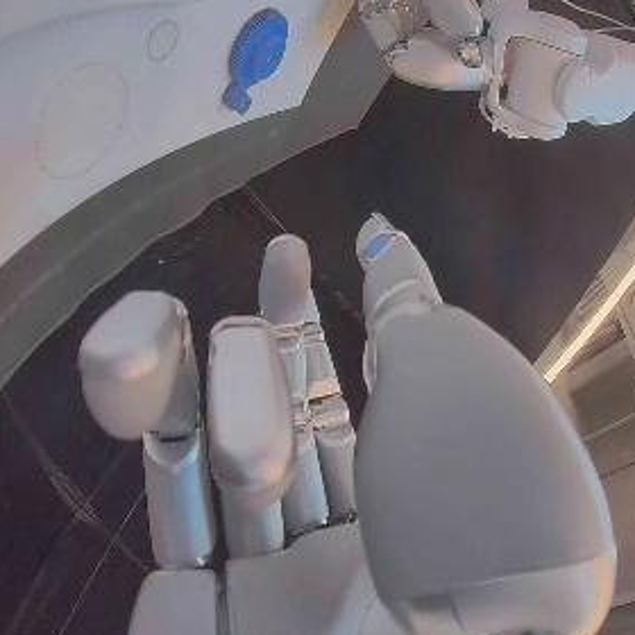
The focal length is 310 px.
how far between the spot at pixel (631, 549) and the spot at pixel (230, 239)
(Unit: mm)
3260 millimeters.
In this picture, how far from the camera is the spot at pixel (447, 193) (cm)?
102.3 centimeters.
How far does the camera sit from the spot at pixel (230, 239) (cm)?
101.3 centimeters.
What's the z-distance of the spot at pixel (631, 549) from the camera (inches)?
50.5 inches.
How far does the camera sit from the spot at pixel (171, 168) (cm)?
27.6 centimeters.
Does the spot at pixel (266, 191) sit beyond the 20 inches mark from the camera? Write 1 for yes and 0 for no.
1
